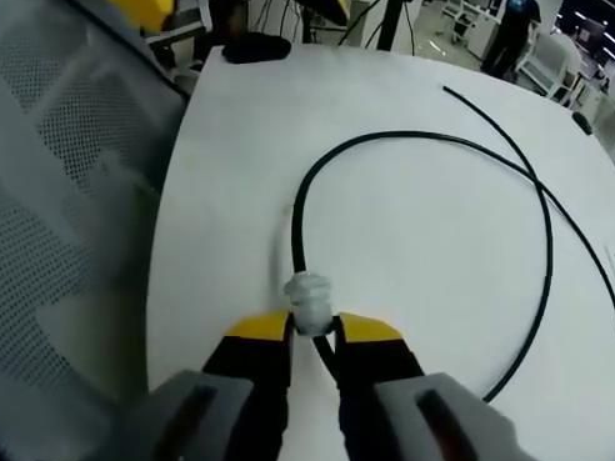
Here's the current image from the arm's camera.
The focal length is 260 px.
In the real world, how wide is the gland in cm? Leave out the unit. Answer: 2.1
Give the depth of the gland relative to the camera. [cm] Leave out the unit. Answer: 11.8
